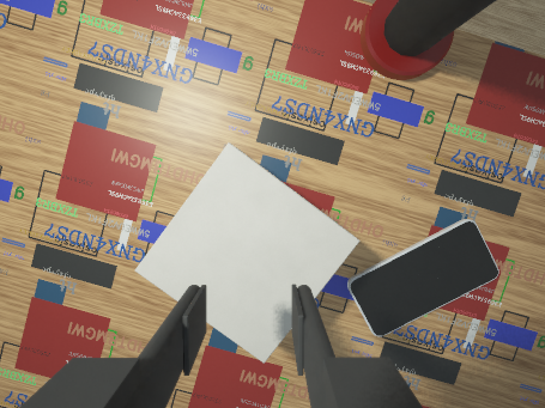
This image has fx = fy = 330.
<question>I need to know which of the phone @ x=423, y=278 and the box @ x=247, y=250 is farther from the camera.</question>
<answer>Of the phone @ x=423, y=278 and the box @ x=247, y=250, the one farther from the camera is the phone.</answer>
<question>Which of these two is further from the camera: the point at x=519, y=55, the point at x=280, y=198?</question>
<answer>Of the point at x=519, y=55 and the point at x=280, y=198, the more distant from the viewpoint is the point at x=519, y=55.</answer>
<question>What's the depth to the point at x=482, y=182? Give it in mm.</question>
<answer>The point at x=482, y=182 appears at a camera distance of 361 mm.</answer>
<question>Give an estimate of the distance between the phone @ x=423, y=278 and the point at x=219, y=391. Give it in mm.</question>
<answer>The vector from the phone @ x=423, y=278 to the point at x=219, y=391 has a length of 264 mm.</answer>
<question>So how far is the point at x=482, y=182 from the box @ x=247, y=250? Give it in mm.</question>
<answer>As the crow flies, the point at x=482, y=182 to the box @ x=247, y=250 is 274 mm.</answer>
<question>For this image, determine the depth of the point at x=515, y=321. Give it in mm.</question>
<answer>Relative to the camera, the point at x=515, y=321 sits at a depth of 377 mm.</answer>
